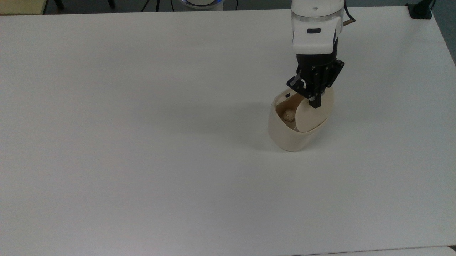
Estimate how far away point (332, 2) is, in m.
0.505
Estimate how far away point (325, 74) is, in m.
0.635
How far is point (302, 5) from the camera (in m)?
0.515
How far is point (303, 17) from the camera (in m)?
0.525
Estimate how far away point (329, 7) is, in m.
0.506
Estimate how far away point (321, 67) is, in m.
0.625
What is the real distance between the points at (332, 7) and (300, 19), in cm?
5.3
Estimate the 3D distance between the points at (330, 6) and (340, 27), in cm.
5.4
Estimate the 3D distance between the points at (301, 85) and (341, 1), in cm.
17.0
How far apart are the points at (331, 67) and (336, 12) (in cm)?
15.4
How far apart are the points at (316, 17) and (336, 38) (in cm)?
7.6
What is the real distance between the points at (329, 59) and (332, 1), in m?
0.112
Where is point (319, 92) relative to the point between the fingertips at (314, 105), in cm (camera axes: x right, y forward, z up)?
-0.1, -3.5, 2.4
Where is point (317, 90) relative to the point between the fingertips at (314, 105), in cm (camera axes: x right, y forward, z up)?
-0.3, -3.6, 3.0
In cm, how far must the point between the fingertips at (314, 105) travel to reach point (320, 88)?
5.5
